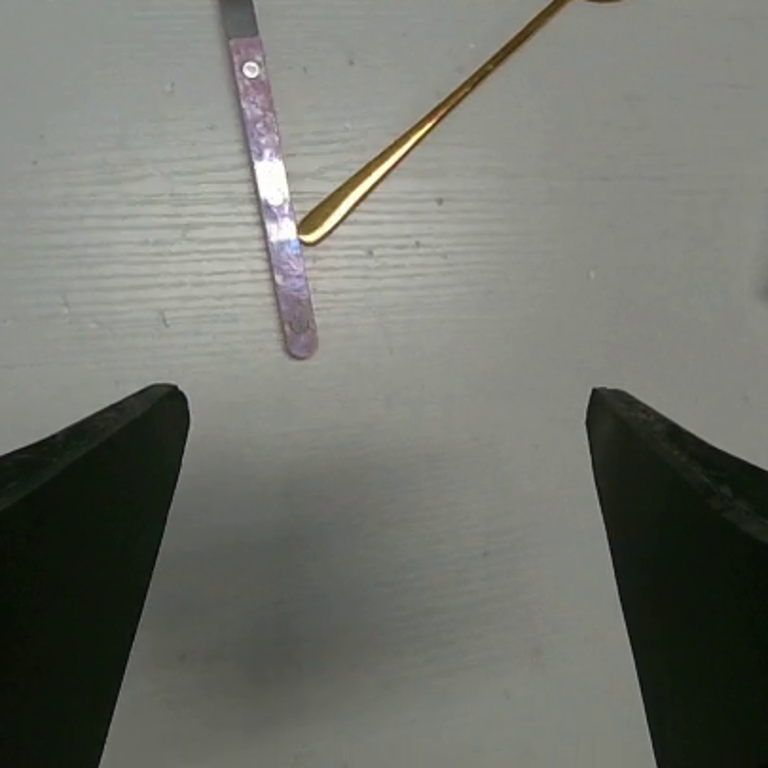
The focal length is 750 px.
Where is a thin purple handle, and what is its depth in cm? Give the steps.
Pixel: (292, 289)
Edge pixels: (245, 38), (305, 357)
Span in the image = √((305 − 245)² + (357 − 38)²) = 325 px
True span ≈ 11.7 cm
Distance = focal length × true span / span in the image = 750 × 11.7 / 325 = 27.0 cm
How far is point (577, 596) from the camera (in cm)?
29.5
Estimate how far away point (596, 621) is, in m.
0.30
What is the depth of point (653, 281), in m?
0.31
